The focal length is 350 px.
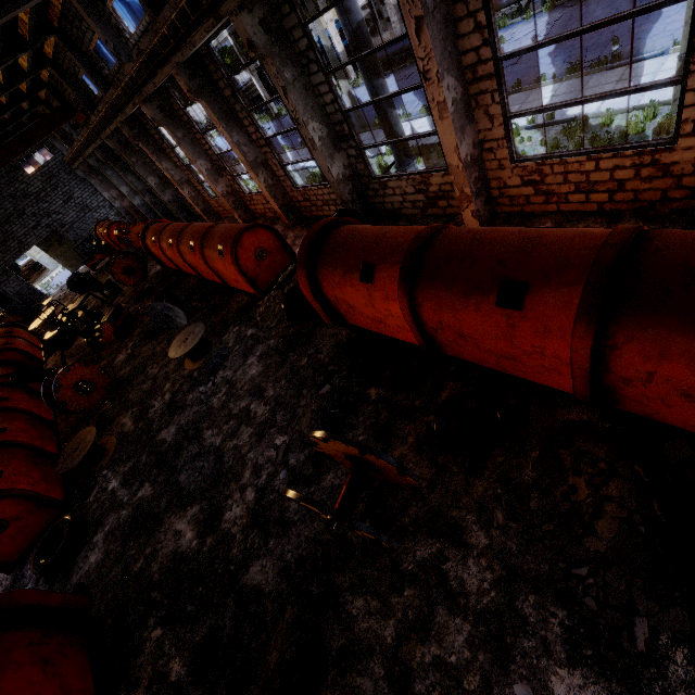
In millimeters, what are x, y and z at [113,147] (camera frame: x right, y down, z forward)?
(-14195, -12153, 21078)

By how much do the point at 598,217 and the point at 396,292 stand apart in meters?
4.88

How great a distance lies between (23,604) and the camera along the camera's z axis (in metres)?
6.69

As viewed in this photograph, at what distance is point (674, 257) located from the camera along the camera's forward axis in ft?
12.9

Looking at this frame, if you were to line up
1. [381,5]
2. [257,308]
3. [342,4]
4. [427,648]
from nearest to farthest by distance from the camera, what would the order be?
[427,648], [342,4], [257,308], [381,5]

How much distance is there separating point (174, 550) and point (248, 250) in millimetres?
9009

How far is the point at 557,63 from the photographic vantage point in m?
14.0

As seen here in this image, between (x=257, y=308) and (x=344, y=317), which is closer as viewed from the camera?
(x=344, y=317)

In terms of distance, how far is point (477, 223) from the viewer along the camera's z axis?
8898 millimetres

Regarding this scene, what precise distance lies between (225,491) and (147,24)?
15432mm

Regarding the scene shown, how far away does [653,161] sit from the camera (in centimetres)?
635

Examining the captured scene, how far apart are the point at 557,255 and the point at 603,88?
36.8 feet

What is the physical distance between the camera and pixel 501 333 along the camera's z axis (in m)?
5.47

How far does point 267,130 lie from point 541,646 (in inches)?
1650

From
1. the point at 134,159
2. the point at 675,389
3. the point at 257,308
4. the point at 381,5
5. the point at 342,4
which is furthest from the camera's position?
the point at 381,5

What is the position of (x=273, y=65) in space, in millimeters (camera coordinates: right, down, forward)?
(-1910, -7235, 8922)

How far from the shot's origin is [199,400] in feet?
35.1

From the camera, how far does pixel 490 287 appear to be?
5.30m

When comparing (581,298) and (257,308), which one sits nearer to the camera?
(581,298)

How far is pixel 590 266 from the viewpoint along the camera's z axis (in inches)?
174

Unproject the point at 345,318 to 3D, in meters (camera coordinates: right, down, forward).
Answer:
(-0.04, -0.76, 9.20)

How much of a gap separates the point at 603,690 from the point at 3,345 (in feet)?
93.3

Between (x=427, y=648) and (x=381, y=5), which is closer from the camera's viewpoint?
(x=427, y=648)
